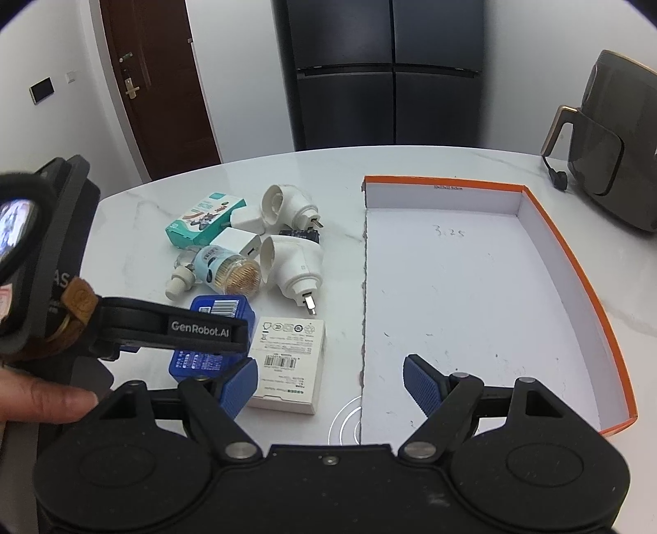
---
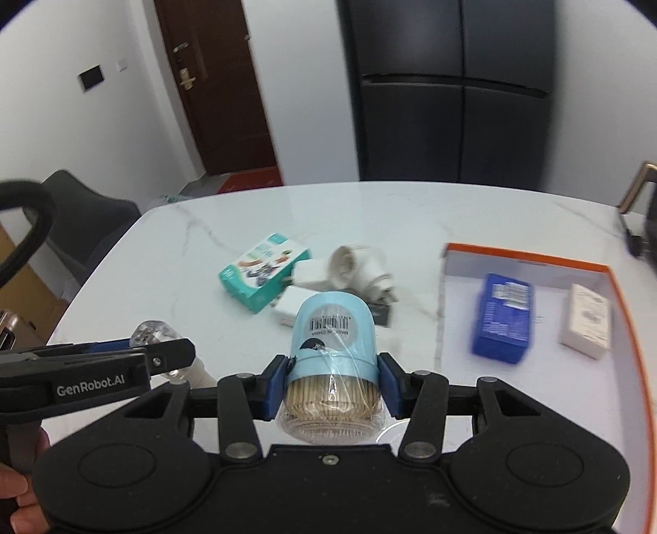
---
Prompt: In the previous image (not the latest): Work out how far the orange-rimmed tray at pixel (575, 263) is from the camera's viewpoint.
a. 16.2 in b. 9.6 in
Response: b

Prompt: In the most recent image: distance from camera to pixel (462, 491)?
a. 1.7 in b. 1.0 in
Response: a

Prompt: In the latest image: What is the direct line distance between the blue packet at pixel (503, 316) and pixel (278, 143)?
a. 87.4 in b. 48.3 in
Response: b

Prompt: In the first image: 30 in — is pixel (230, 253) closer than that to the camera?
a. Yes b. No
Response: a

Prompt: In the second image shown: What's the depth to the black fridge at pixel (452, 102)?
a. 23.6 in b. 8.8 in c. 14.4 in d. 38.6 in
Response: d

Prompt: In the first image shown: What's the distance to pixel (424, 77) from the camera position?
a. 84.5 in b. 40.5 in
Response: b

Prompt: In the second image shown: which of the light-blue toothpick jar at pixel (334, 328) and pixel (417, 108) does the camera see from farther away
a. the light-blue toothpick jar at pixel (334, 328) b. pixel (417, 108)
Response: b

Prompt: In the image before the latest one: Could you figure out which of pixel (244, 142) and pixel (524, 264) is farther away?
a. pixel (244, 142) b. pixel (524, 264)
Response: a

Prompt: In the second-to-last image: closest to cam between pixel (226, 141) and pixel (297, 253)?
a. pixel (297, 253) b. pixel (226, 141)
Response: a

